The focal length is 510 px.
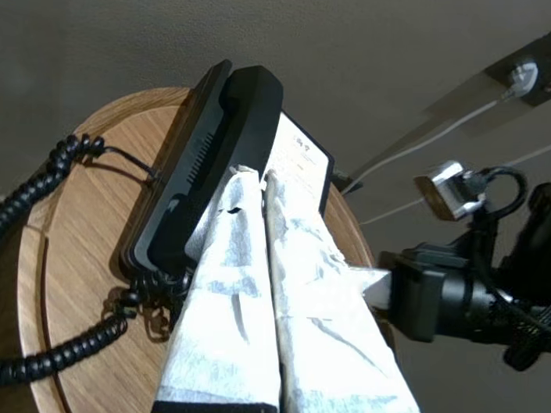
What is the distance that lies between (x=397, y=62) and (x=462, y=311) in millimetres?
381

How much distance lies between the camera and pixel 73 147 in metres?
0.338

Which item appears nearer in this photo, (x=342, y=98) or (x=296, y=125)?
(x=296, y=125)

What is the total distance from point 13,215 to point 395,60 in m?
0.505

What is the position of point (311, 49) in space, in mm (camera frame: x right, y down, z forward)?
(41, -181, 596)

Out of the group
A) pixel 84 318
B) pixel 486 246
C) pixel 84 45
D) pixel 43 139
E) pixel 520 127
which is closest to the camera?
pixel 84 318

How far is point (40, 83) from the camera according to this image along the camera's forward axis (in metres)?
0.541

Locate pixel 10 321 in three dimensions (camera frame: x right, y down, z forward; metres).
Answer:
(-0.156, 0.068, 0.283)

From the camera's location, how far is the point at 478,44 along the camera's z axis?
66.1 cm

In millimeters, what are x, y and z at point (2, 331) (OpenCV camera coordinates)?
(-162, 75, 284)

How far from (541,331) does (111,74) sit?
1.545ft

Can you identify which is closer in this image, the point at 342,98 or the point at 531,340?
the point at 531,340

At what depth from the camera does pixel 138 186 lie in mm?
381

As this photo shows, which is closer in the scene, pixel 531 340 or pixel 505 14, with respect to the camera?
pixel 531 340

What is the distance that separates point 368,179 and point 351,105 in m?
0.298

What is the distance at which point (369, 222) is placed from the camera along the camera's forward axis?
1.256 m

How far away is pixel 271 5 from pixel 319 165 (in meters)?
0.171

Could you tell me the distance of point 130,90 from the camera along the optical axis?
23.19 inches

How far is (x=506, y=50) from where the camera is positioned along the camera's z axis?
689 millimetres

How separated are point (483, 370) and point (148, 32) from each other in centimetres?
90.3

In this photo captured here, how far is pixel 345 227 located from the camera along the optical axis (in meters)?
0.591

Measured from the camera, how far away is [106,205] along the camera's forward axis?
0.360 metres

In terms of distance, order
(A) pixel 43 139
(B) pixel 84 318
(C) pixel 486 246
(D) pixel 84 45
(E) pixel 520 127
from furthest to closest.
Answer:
(E) pixel 520 127
(A) pixel 43 139
(D) pixel 84 45
(C) pixel 486 246
(B) pixel 84 318
